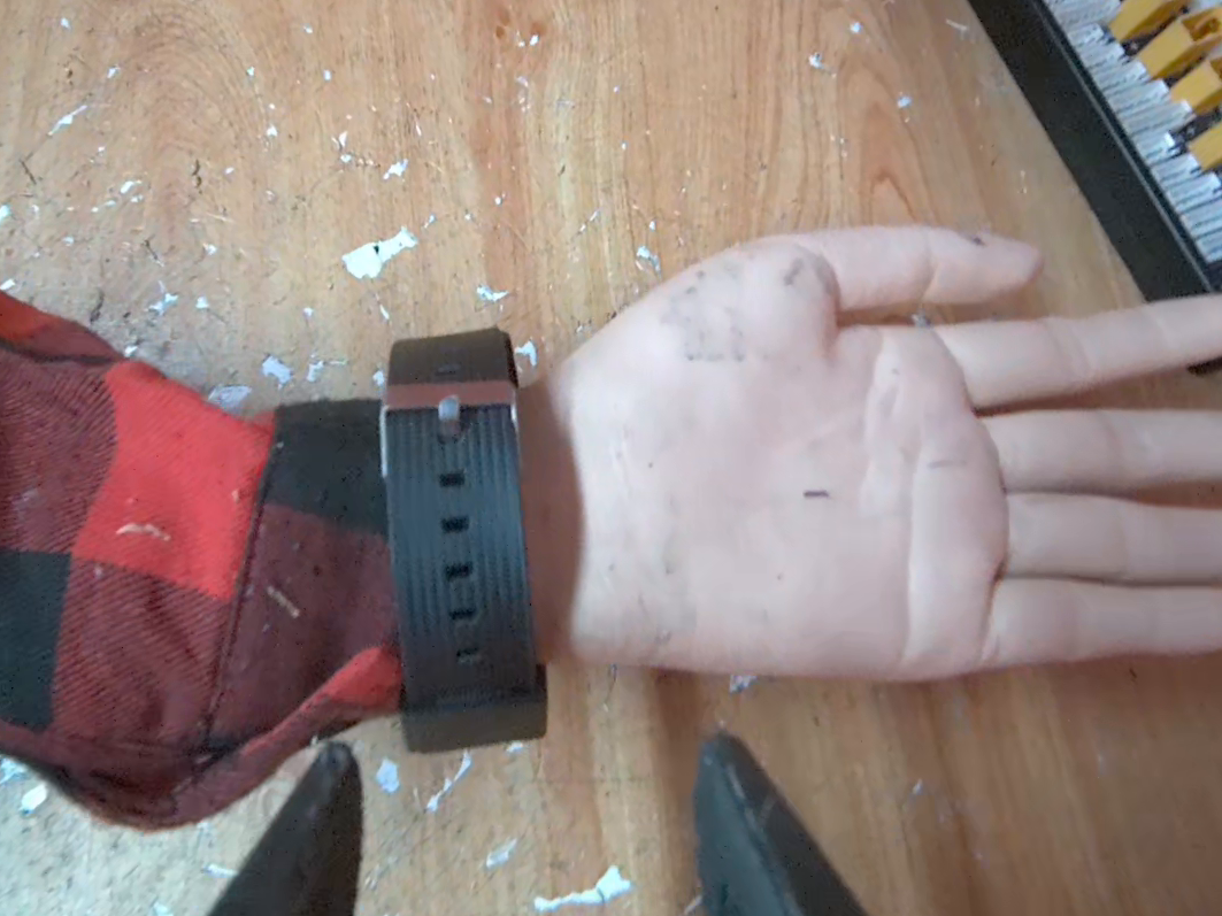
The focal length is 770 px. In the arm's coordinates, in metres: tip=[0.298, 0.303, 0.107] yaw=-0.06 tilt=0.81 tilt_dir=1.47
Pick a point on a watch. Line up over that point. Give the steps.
Watch: at (475, 682)
Where the gripper would land: (518, 747)
Offset right in the picture ≈ -0.008 m
Offset up in the picture ≈ 0.010 m
Picture right, in the arm's axes = (cos(yaw), sin(yaw)) = (cos(-0.06), sin(-0.06)) = (0.998, -0.060)
Picture up, in the arm's axes = (-sin(yaw), cos(yaw)) = (0.060, 0.998)
Move = offset right × picture right + offset up × picture up = -0.008 × (0.998, -0.060) + 0.010 × (0.060, 0.998) = (-0.007, 0.010) m
Goal = tip + move = (0.298, 0.303) + (-0.007, 0.010) = (0.291, 0.313) m
Distance to move = √((-0.007)² + 0.010²) = 0.012 m
Already lined up (within 0.02 m)? 0.012 < 0.02, so yes
